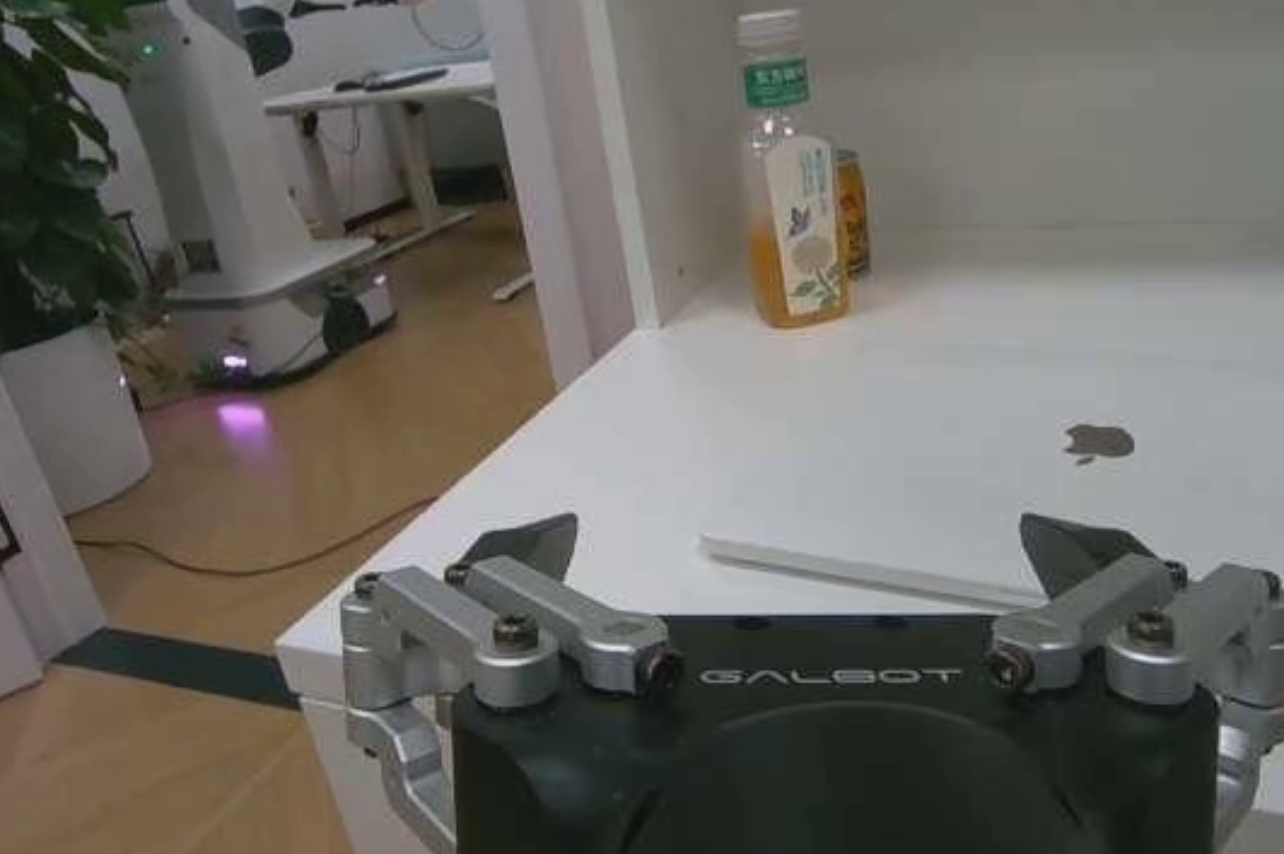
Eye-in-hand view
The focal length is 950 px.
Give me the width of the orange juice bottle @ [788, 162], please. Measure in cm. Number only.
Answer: 5.7
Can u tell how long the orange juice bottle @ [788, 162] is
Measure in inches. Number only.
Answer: 7.8
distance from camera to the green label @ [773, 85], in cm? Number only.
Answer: 59.8
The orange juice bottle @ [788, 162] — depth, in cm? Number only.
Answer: 60.1
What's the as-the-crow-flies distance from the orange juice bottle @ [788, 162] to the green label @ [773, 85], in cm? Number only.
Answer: 4.9
